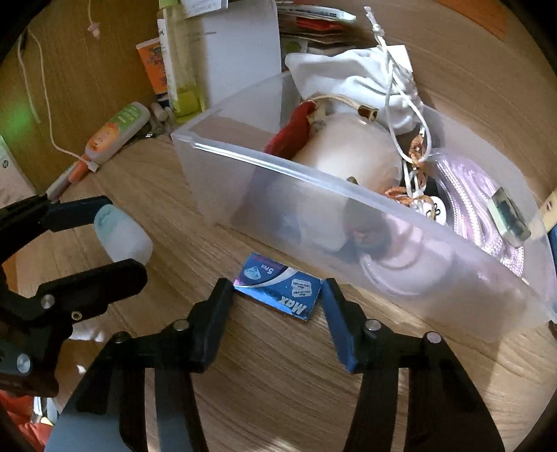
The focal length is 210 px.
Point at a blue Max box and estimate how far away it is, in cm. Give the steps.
Location: (287, 289)
Edges: (242, 269), (315, 301)
Size in pixels = sqrt((315 - 242)**2 + (301 - 269)**2) = 80 px
True size ~ 4.6 cm
Depth = focal length * true size / size in pixels = 210 * 4.6 / 80 = 12.1 cm
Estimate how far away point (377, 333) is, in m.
0.069
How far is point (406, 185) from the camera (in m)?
0.107
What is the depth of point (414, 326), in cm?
10.5
